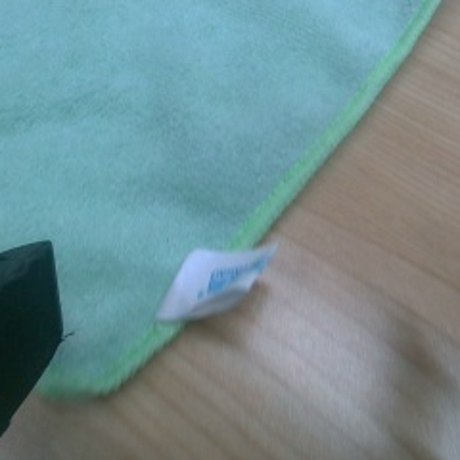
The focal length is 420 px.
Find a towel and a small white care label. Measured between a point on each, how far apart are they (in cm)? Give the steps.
Towel: pixel (117, 129), depth: about 14.7 cm
Small white care label: pixel (215, 276), depth: about 12.2 cm
Difference in the image plane: about 6.0 cm
Depth difference = 14.7 - 12.2 = 2.5 cm
Distance = sqrt(difference in the image plane^2 + depth difference^2) = sqrt(6.0^2 + 2.5^2) = 6.5 cm
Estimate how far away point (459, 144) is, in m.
0.140
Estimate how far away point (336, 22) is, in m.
0.170
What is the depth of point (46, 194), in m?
0.136
